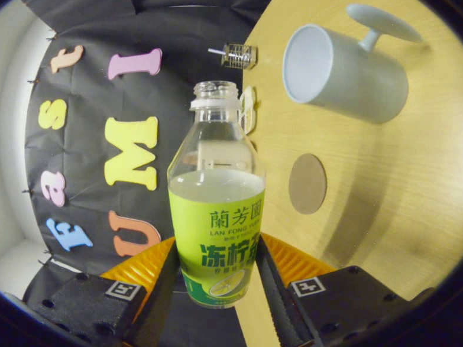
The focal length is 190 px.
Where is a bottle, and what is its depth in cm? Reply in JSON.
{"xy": [216, 172], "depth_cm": 10.1}
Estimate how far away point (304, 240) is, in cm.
25.3
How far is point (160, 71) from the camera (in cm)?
71.9
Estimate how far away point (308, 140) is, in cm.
28.8
